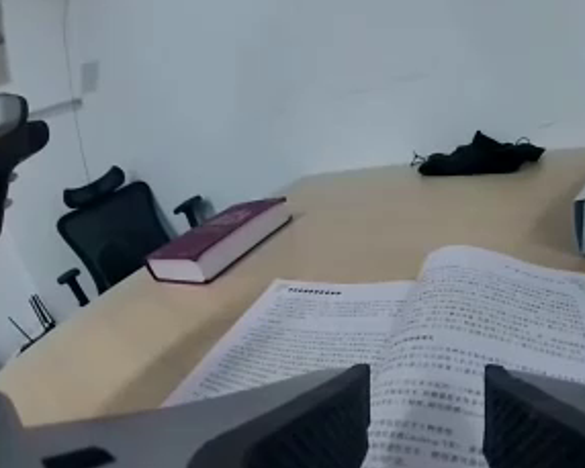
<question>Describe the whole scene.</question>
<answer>A light wood table holds an open book with printed pages, a thick dark red closed book and a bundled black fabric item. A black office chair stands beside the table against a pale wall. Dark gripper fingers reach in from the bottom of the picture.</answer>
<question>Which is farther from the spot the photo was taken from, the open spread @ (391, 311) or point (191, 334)? Tell me briefly.</question>
<answer>Point (191, 334) is deeper.</answer>
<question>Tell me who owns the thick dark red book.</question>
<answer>Can't tell from the photo.</answer>
<question>What's farther from the viewpoint: point (389, 270) or point (193, 178)? Tell me briefly.</question>
<answer>I'd go with point (193, 178).</answer>
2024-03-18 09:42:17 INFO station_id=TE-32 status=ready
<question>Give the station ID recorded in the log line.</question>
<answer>The station ID is TE-32.</answer>
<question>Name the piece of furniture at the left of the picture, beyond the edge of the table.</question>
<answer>A black office chair.</answer>
